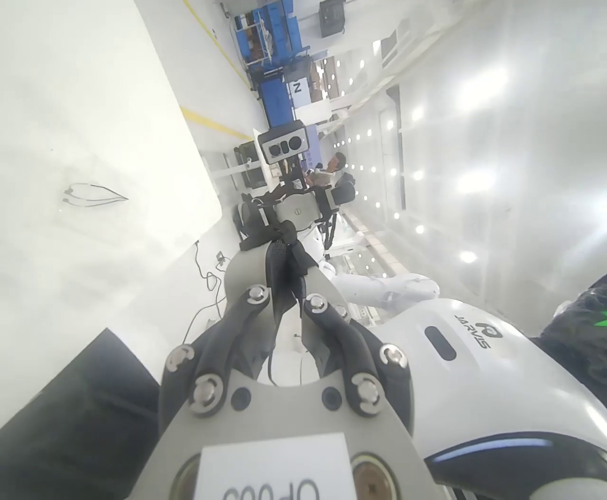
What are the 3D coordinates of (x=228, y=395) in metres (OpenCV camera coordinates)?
(-0.018, 0.042, 0.060)

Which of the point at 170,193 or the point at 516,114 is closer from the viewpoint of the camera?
the point at 170,193

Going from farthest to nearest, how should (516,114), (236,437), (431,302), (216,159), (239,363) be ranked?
1. (516,114)
2. (216,159)
3. (431,302)
4. (239,363)
5. (236,437)

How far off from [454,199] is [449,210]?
0.968ft

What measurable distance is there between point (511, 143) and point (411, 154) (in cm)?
216.6

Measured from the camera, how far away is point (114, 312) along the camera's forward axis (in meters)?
0.312

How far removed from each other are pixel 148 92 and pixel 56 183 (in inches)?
14.30

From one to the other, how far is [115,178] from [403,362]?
47.7 cm

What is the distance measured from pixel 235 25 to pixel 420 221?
629.1 centimetres

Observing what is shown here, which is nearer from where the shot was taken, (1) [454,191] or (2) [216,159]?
(2) [216,159]

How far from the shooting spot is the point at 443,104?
4.588 metres

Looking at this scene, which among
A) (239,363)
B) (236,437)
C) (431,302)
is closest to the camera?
(236,437)

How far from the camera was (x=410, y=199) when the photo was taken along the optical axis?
6032mm

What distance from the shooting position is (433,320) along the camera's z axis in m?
0.407

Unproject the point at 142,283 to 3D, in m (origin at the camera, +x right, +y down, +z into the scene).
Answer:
(-0.262, 0.062, 0.372)

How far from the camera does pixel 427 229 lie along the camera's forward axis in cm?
574.9

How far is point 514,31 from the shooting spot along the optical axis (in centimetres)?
336.3

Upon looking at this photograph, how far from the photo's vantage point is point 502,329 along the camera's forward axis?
14.04 inches

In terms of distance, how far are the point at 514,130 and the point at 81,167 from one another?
5629 millimetres

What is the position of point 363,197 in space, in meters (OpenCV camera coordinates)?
(2.505, -1.809, 7.441)

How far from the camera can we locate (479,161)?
4.215 metres

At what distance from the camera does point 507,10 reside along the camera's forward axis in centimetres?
339.1

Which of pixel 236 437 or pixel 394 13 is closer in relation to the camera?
pixel 236 437
